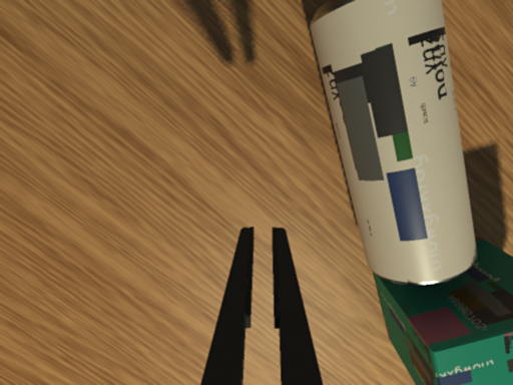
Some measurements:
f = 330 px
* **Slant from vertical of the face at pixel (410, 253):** 62 deg
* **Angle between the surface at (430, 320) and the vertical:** 0 deg
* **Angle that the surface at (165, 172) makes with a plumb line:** 90 deg
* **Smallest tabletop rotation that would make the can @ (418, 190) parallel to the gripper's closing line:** 73 deg
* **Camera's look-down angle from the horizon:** 75 deg
